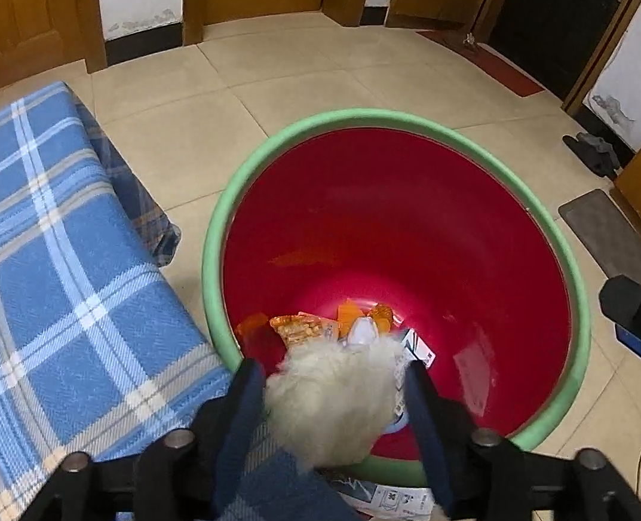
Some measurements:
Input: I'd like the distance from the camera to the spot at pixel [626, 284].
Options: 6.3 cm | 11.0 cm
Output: 11.0 cm
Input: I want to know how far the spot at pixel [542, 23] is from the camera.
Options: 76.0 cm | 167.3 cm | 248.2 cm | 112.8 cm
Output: 167.3 cm
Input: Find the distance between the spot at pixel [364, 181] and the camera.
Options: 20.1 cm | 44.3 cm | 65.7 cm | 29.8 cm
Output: 29.8 cm
